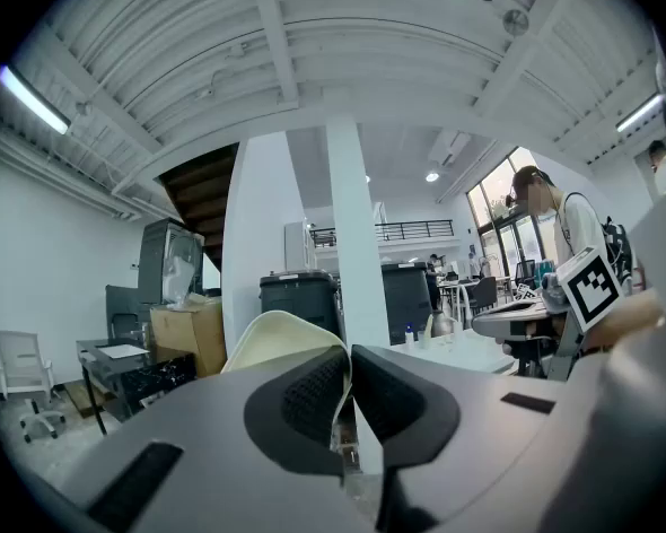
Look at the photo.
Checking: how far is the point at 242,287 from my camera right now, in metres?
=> 1.249m
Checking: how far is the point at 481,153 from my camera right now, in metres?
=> 3.558m
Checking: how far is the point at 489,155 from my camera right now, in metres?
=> 3.472m
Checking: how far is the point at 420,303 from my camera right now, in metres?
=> 1.155m
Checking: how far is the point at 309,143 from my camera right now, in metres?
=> 3.994m
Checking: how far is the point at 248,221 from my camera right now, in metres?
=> 1.431m
